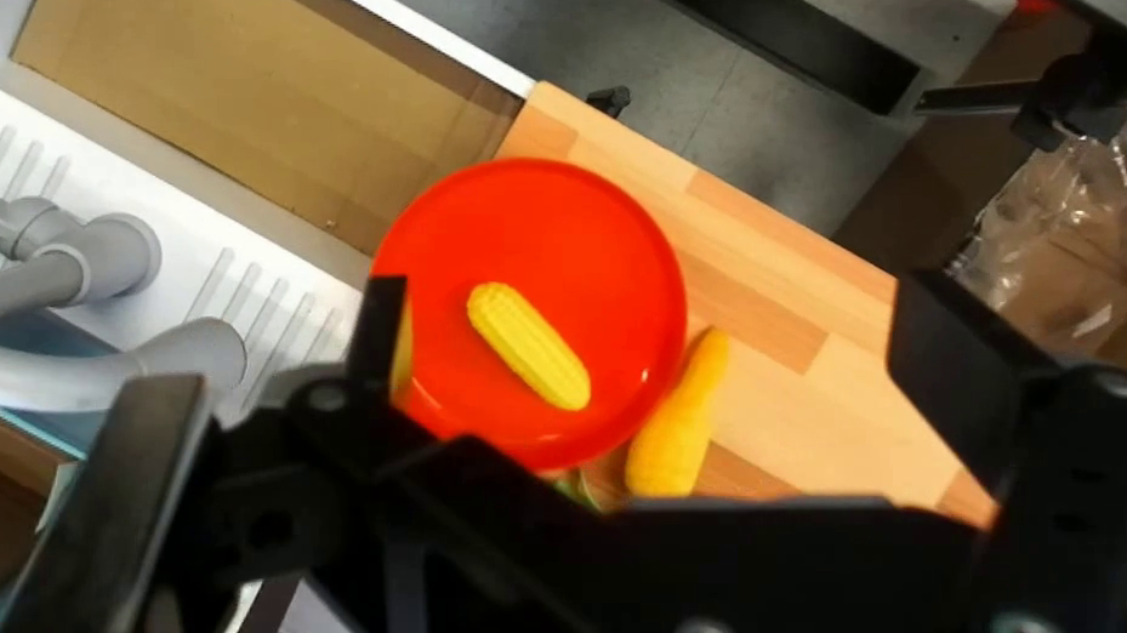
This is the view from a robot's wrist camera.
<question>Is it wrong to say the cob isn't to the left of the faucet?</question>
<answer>no</answer>
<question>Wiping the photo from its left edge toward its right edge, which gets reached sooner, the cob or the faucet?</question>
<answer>the faucet</answer>
